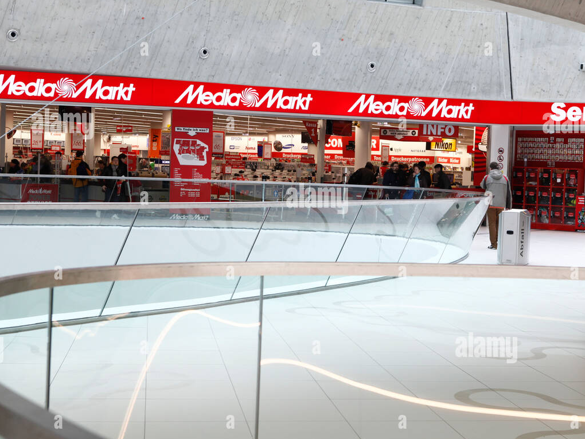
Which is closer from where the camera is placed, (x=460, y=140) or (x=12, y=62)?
(x=12, y=62)

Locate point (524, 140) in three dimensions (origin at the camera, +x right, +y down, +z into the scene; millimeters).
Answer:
(6204, -2117, 19776)

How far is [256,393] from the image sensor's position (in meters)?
4.20

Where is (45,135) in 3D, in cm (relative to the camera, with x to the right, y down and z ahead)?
(-597, -202, 1822)

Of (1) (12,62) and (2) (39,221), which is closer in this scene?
(2) (39,221)

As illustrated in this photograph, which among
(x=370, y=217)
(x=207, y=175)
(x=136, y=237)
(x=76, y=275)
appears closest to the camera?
(x=76, y=275)

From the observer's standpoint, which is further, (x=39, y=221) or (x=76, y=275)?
(x=39, y=221)

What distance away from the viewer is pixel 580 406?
418 cm

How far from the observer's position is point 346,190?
50.8 feet

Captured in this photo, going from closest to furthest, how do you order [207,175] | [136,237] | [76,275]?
[76,275], [136,237], [207,175]

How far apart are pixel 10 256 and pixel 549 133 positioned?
47.3 feet

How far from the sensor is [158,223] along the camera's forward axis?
9908 millimetres

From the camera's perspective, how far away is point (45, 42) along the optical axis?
1533 centimetres

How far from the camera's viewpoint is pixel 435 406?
13.8ft

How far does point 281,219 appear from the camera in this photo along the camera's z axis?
33.5 feet

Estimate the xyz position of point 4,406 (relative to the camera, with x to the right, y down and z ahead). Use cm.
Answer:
(-61, 40, 161)

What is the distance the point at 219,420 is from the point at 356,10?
14.0 metres

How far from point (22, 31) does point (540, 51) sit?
1184 centimetres

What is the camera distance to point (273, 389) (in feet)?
13.8

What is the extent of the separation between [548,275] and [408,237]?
21.4 feet

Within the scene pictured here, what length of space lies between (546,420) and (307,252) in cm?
686

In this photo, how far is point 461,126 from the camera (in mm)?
20456

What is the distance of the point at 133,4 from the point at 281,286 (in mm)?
12040
